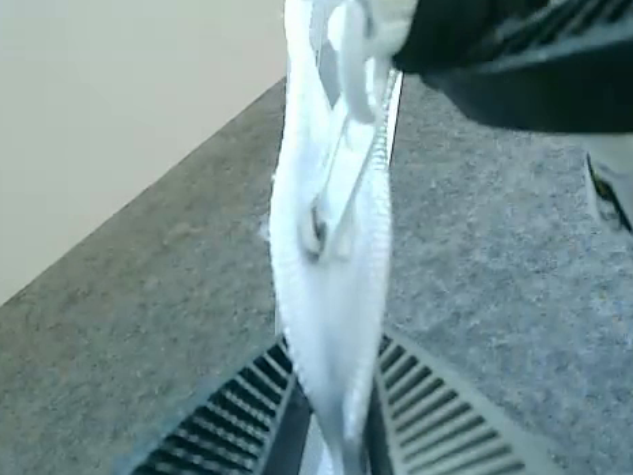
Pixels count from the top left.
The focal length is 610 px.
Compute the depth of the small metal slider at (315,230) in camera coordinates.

4.1 inches, roughly.

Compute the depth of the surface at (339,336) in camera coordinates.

4.1 inches, roughly.

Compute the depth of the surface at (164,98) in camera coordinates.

20.9 inches, roughly.

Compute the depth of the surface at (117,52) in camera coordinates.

19.4 inches, roughly.

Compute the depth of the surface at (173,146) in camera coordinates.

21.7 inches, roughly.

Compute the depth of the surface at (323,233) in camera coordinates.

4.1 inches, roughly.

